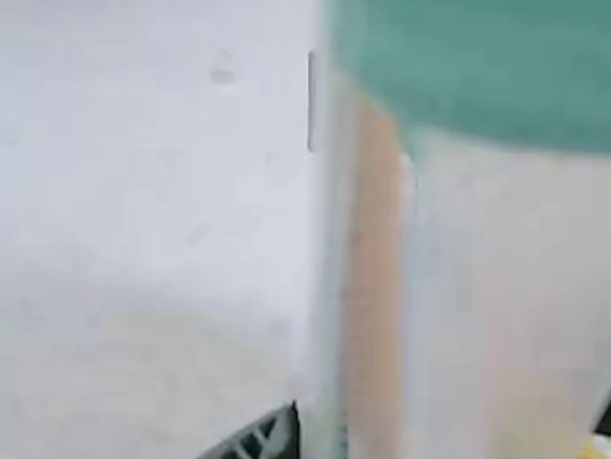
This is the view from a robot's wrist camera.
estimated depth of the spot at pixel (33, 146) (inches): 14.1
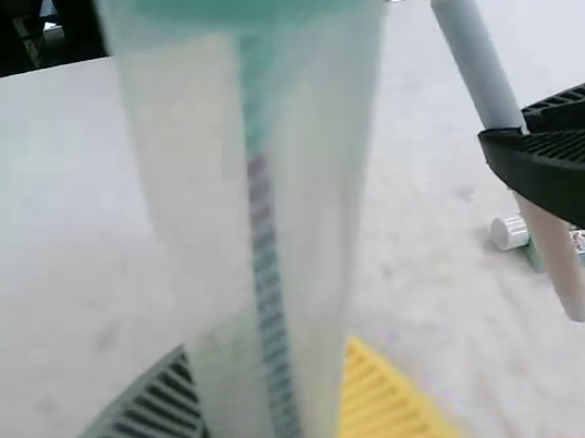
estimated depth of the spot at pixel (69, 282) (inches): 11.6
